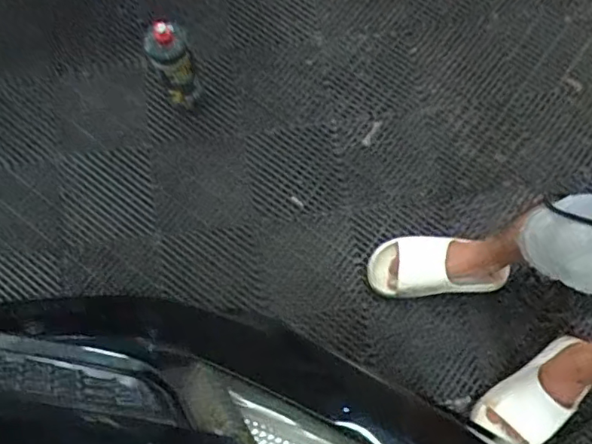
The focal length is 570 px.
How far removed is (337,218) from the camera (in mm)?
1154

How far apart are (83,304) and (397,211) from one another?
0.644m

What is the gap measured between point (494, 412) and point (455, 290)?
0.230 metres

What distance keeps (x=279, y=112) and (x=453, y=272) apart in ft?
1.566

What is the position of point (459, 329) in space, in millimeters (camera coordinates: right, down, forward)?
(319, 210, 1115)

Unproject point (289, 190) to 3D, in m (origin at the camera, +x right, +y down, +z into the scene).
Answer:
(-0.013, -0.064, 1.160)

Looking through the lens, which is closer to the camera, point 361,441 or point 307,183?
point 361,441

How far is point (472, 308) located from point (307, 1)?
72.1cm

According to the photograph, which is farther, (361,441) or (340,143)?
(340,143)

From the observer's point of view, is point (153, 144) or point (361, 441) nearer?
point (361, 441)

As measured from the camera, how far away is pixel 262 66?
118.2 centimetres

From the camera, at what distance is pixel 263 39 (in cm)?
118.7

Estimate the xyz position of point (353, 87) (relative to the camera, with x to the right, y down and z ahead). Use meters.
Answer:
(0.121, -0.282, 1.194)

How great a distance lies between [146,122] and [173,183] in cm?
13.3

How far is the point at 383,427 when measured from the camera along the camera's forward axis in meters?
1.138

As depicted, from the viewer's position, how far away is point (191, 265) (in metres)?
1.138

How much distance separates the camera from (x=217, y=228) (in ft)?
3.775

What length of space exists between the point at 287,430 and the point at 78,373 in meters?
0.209

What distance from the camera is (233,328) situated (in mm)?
1129

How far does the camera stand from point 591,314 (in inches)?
43.53

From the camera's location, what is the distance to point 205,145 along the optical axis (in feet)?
3.802
